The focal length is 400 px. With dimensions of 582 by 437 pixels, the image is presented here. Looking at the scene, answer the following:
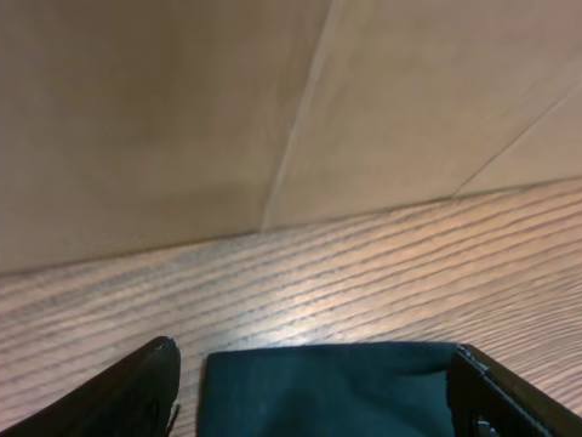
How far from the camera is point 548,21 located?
0.428ft

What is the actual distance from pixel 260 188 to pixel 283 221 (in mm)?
50

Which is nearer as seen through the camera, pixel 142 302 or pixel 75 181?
pixel 75 181

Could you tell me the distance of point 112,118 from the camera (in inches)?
5.05

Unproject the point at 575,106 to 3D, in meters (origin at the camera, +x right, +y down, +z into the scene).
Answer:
(0.148, -0.058, 0.194)

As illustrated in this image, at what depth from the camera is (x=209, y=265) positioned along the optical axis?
0.236 metres

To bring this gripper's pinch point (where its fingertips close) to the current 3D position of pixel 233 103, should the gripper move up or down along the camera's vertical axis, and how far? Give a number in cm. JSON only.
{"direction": "up", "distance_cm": 7.3}

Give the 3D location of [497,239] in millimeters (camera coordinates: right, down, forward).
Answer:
(149, 15, 274)

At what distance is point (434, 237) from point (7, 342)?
0.254 m

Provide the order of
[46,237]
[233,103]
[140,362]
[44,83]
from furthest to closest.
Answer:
[46,237], [233,103], [44,83], [140,362]

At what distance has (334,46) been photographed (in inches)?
4.74

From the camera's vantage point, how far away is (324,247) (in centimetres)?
25.2

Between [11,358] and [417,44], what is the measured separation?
0.232 meters

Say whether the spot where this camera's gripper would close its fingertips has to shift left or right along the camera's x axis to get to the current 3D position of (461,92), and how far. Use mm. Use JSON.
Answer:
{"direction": "right", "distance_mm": 66}

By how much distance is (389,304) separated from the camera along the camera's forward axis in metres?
0.241

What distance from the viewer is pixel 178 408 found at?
0.084 metres

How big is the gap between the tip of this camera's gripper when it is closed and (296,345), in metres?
0.133

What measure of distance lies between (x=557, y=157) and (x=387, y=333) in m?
0.168

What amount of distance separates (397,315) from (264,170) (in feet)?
0.413

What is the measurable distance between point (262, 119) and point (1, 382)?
0.589 ft

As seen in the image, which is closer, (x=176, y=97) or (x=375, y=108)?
(x=176, y=97)

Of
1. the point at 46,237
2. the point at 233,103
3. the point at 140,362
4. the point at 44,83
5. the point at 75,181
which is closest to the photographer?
the point at 140,362

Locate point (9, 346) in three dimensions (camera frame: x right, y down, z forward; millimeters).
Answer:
(-140, 64, 204)

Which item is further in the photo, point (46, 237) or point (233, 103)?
point (46, 237)

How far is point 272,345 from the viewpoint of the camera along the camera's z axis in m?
0.221

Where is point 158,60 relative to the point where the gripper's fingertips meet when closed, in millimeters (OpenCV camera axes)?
(-42, -78, 16)

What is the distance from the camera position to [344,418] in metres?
0.204
